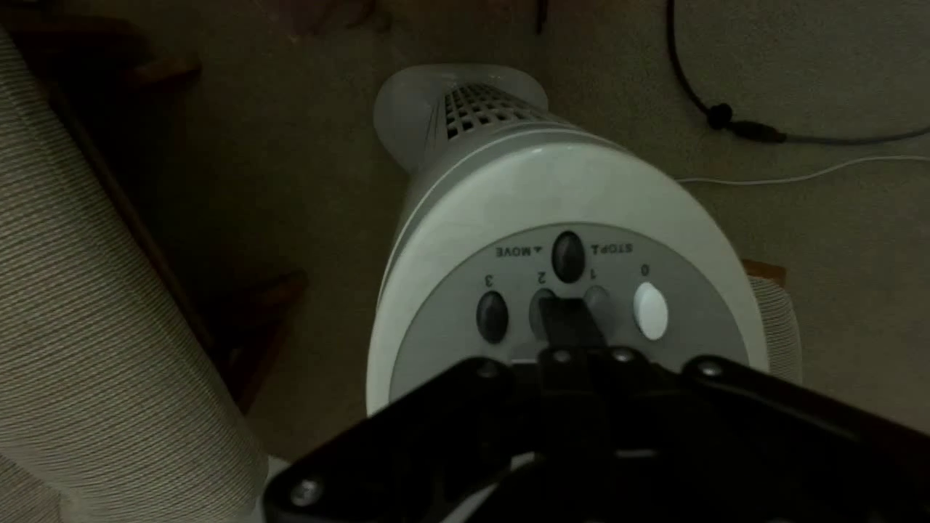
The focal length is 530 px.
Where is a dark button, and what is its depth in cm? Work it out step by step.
Position in the image: (492, 317)
Edge pixels: (492, 291), (492, 343)
Apparent size = 343 − 291 = 52 px
True size ≈ 1.8 cm
Distance = focal length × true size ÷ apparent size = 530 × 1.8 ÷ 52 = 18.3 cm
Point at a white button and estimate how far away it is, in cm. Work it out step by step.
Position in the image: (650, 307)
Edge pixels: (651, 284), (651, 340)
Apparent size = 340 − 284 = 56 px
True size ≈ 1.9 cm
Distance = focal length × true size ÷ apparent size = 530 × 1.9 ÷ 56 = 18.0 cm
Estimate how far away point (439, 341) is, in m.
0.185
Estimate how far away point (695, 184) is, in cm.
92.4
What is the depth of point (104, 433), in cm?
48.5
